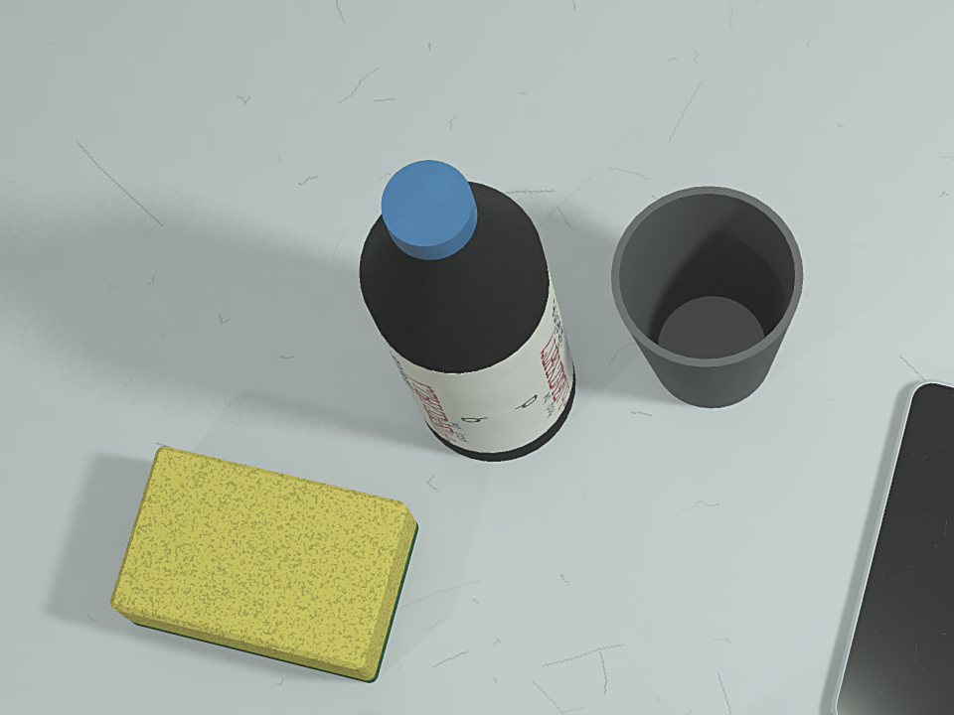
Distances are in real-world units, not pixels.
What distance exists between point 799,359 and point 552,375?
0.117m

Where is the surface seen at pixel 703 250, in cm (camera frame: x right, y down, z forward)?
(8.8, -4.2, 91.0)

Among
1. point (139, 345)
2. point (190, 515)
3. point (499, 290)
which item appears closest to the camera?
point (499, 290)

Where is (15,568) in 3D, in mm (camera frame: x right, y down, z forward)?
(-189, 86, 952)

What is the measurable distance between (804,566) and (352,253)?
229 millimetres

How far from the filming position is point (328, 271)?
3.198 feet

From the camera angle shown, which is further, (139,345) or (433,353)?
(139,345)

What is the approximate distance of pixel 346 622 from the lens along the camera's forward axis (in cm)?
89.3

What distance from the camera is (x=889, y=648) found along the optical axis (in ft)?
2.931

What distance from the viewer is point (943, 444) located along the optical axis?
91.4 centimetres

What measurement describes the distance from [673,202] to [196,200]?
0.229m

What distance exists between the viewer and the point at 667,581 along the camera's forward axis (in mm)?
919

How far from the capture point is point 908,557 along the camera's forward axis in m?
0.903

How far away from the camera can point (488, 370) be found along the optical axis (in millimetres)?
826

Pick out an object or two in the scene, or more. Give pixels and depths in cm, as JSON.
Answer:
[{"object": "bottle", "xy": [468, 312], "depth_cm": 79.0}]

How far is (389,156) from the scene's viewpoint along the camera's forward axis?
0.987m
